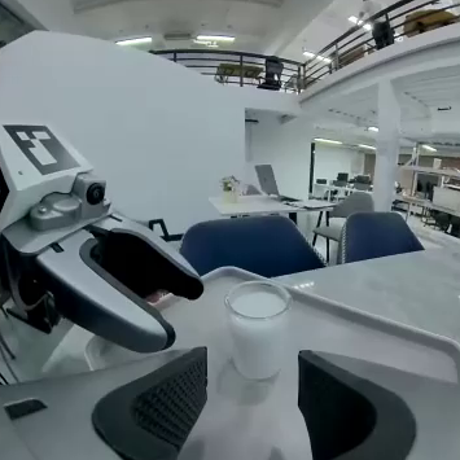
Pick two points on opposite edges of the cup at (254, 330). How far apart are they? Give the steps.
Real size ≈ 4.9 cm
Edge pixels: (230, 330), (288, 330)
Size in the image = 288 − 230 = 58 px
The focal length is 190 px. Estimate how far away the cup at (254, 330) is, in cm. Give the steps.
Depth = focal length × real size ÷ size in the image = 190 × 4.9 ÷ 58 = 16.1 cm
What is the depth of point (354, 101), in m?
3.038
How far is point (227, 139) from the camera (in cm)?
250.5
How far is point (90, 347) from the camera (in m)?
0.185
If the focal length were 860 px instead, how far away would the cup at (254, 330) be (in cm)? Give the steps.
Depth = focal length × real size ÷ size in the image = 860 × 4.9 ÷ 58 = 72.7 cm
